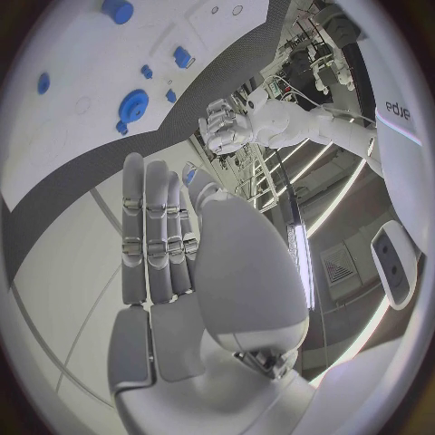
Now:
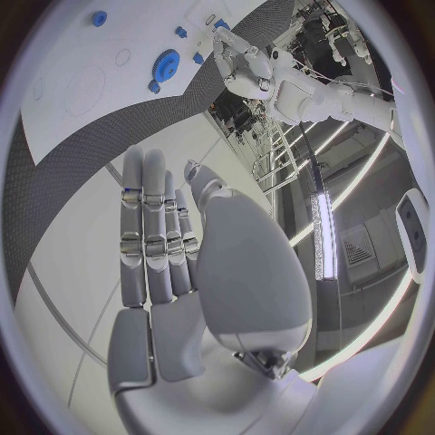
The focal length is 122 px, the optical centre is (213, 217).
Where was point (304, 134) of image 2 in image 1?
[281, 164]
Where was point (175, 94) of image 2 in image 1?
[148, 130]
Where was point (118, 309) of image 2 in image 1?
[94, 333]
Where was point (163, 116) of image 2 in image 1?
[138, 149]
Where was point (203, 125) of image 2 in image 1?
[185, 151]
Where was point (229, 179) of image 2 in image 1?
hidden
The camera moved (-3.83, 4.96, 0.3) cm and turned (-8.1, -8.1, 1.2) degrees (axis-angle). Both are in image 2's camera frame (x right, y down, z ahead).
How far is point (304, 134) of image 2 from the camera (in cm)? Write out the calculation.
In image 1: (281, 164)
Lens distortion: too large to triangulate
Depth ≈ 55.9 cm
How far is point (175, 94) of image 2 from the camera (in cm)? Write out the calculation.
In image 1: (148, 130)
Lens distortion: too large to triangulate
Depth ≈ 28.3 cm
